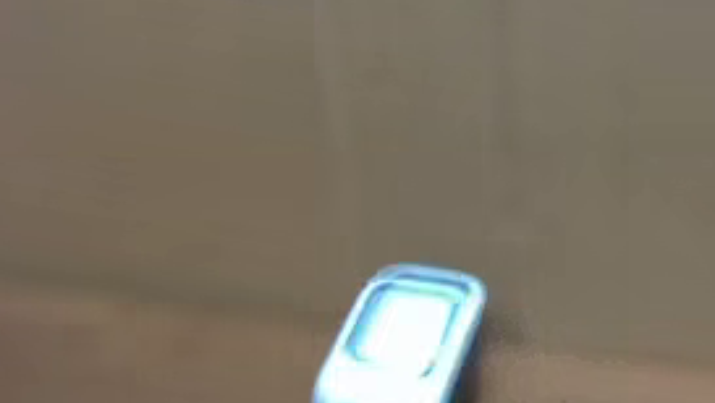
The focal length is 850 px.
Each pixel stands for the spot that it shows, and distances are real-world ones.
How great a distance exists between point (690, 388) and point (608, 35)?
0.271 m

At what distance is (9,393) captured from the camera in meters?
0.736

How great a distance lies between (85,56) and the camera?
0.753 m

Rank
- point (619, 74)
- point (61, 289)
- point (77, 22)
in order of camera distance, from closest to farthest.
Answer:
point (619, 74) → point (77, 22) → point (61, 289)

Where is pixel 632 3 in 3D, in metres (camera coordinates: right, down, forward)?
(0.177, -0.127, 0.543)

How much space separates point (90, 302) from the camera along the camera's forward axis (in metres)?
0.861

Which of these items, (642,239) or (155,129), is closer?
(642,239)

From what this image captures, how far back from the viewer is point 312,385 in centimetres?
68.6

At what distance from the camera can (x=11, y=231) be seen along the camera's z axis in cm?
89.2

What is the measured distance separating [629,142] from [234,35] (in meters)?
0.311

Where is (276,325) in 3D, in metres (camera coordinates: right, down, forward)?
(-0.072, 0.114, 0.778)

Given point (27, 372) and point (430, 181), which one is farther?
point (27, 372)

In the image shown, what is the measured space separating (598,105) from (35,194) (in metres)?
0.549

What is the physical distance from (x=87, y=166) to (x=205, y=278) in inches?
5.73

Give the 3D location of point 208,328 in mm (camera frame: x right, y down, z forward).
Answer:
(-134, 117, 789)

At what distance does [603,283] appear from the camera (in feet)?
2.099

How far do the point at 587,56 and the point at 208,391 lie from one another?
396 mm

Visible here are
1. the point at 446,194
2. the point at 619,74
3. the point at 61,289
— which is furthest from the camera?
the point at 61,289

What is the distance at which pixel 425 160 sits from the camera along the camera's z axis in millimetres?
659

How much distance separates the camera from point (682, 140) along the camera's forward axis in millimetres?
567

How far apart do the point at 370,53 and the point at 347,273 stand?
0.198 metres

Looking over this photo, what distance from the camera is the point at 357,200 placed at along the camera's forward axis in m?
0.702

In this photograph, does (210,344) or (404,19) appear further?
(210,344)
